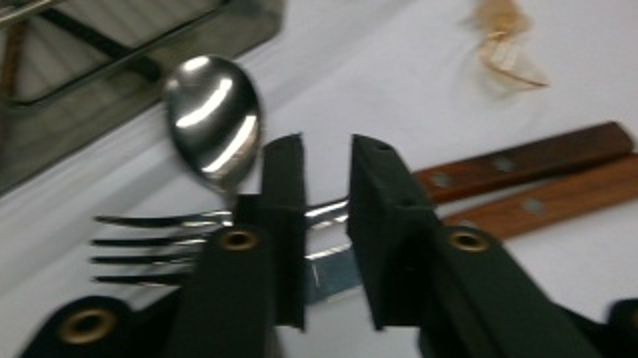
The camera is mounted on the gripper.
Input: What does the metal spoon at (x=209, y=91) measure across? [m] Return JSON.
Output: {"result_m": 0.032}
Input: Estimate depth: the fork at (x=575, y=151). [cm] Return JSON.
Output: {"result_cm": 16.7}
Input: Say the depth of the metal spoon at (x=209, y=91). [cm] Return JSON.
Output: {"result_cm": 16.0}
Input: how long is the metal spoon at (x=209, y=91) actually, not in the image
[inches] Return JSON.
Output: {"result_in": 2.0}
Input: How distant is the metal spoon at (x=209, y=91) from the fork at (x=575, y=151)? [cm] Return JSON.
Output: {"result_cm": 14.2}
